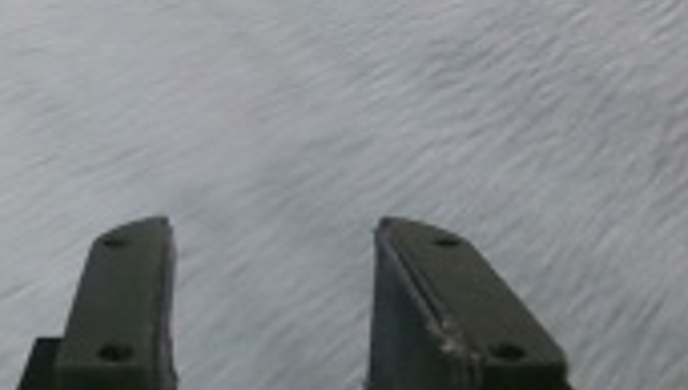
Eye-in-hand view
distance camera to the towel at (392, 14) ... 23.1 cm
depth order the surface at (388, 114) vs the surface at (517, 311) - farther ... the surface at (388, 114)
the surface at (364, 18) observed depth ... 23.2 cm
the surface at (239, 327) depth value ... 17.8 cm
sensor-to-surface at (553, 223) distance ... 18.6 cm
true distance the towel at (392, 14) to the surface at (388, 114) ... 3.5 cm
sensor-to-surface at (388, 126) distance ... 20.7 cm
